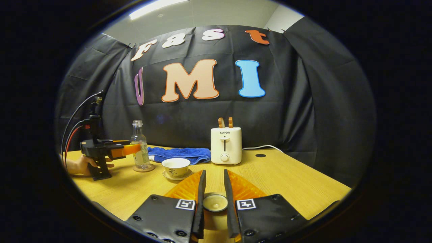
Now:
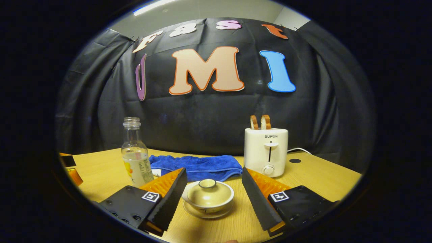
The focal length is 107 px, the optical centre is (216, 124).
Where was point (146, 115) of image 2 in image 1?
[144, 117]
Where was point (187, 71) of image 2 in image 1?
[175, 82]
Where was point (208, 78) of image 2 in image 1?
[190, 88]
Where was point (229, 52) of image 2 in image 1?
[208, 65]
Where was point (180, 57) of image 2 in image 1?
[169, 70]
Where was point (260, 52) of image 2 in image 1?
[236, 62]
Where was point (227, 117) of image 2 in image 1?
[205, 119]
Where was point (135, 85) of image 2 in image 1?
[134, 91]
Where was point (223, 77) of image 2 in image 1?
[202, 87]
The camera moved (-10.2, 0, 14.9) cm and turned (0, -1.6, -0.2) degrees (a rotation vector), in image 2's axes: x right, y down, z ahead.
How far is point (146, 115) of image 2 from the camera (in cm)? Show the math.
Same point in image 1: (144, 117)
Lens distortion: too large to triangulate
Depth by eye ≈ 56.7 cm
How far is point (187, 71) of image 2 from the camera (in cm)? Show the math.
Same point in image 1: (175, 82)
Lens distortion: too large to triangulate
Depth by eye ≈ 48.7 cm
